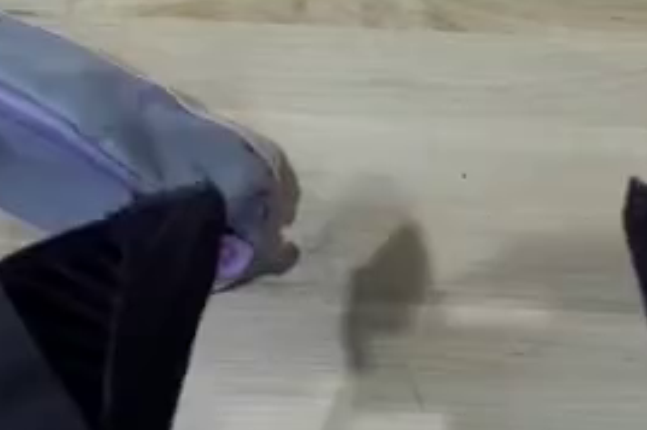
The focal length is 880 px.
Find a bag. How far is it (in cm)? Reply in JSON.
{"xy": [32, 114], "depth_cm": 34.3}
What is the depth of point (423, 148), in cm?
43.8
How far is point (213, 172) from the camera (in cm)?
36.4
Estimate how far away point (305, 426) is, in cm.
41.4
